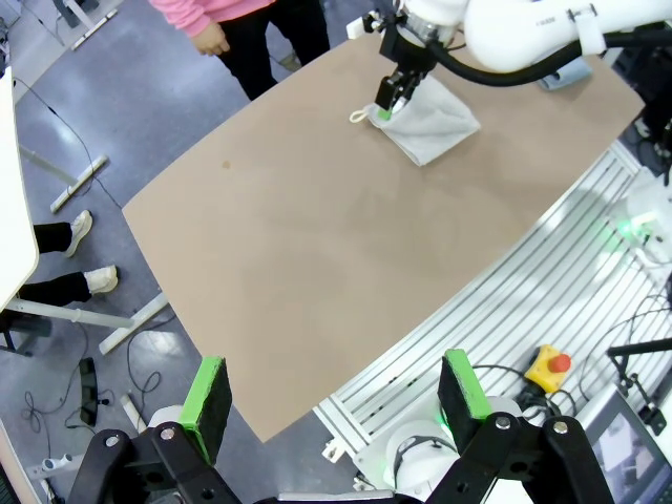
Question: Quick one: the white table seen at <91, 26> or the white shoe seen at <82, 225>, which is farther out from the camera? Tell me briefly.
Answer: It's the white table.

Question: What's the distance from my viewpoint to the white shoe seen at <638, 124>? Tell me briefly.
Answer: Estimated at 153.8 cm.

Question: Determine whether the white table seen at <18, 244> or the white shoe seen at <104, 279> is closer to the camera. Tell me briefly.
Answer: The white table is nearer.

